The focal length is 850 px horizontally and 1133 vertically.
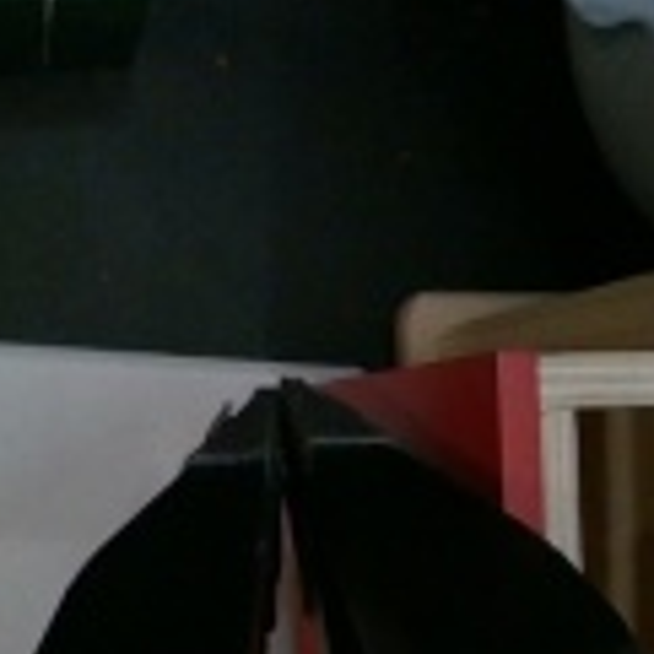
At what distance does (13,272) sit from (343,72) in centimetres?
10.4

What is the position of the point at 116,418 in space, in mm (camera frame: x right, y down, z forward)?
(-55, 18, 216)

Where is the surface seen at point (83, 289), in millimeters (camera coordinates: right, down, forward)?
(-64, -7, 217)

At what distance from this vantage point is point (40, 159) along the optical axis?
0.215 meters

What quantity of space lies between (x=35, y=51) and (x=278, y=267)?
7.8 cm

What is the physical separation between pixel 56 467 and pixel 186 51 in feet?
0.305

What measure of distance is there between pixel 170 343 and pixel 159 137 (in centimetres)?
4.2

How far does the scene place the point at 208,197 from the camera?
232 millimetres

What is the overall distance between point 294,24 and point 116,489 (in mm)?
112

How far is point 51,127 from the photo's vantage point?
21.7cm

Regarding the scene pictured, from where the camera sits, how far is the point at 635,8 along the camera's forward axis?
22.3cm

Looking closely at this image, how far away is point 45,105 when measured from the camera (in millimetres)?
217

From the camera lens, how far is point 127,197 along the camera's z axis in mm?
223

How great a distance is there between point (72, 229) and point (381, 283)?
3.48 inches

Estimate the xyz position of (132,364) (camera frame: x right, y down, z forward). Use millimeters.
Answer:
(-51, 7, 218)

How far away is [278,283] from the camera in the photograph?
9.34 inches

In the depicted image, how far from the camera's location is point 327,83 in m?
0.247

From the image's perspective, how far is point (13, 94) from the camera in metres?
0.214
